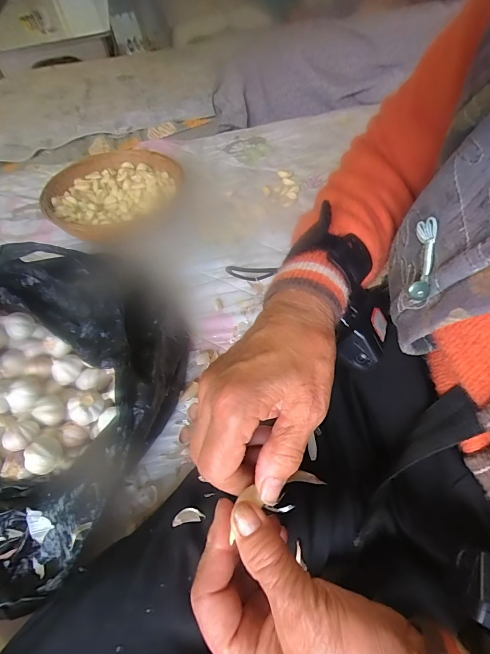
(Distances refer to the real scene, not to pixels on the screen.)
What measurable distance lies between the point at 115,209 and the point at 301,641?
2.150 feet

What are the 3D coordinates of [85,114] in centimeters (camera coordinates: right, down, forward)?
(-49.3, -65.7, 106.1)

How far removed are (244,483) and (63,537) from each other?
232 mm

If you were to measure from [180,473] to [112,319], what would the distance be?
0.194 meters

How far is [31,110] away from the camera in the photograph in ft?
3.496

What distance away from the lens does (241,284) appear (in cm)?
53.6

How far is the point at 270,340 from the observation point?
19.4cm

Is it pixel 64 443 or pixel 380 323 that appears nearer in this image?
pixel 380 323

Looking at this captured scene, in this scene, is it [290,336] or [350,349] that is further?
[350,349]

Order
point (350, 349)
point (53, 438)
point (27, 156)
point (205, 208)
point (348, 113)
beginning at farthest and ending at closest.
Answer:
1. point (27, 156)
2. point (348, 113)
3. point (205, 208)
4. point (53, 438)
5. point (350, 349)

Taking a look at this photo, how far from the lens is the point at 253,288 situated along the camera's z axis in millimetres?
529

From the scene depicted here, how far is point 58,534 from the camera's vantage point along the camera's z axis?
1.038 ft

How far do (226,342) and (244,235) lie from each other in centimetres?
22.0

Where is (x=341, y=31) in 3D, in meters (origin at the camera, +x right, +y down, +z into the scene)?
(0.241, -0.735, 0.856)

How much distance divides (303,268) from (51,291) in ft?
1.209

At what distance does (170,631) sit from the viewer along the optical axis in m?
0.225

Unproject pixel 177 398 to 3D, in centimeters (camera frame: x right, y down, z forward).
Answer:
(-8.3, 8.8, 42.3)

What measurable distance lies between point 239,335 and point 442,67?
351mm

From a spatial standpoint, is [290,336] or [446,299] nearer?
[446,299]

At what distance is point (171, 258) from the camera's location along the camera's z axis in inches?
22.51

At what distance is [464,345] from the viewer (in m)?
0.172

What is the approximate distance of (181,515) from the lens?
25.1cm

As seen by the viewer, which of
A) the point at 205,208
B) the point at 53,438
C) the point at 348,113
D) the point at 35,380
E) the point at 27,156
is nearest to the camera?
the point at 53,438
